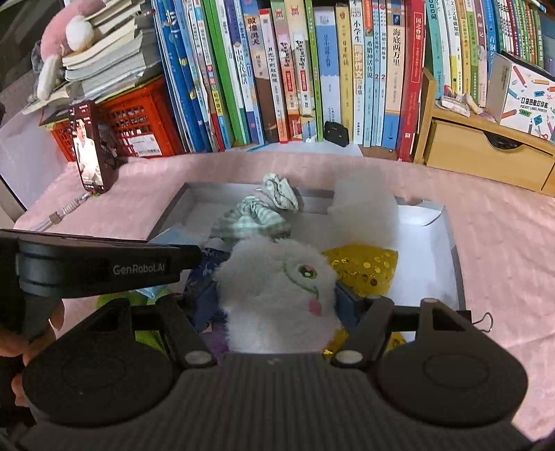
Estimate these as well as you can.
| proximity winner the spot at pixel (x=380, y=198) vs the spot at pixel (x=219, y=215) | the spot at pixel (x=380, y=198) |
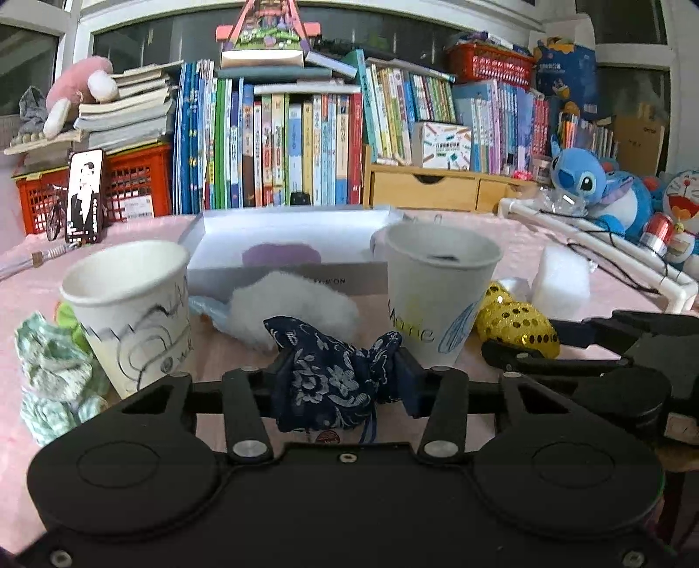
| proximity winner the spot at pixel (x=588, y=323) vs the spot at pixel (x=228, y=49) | the spot at pixel (x=588, y=323) |
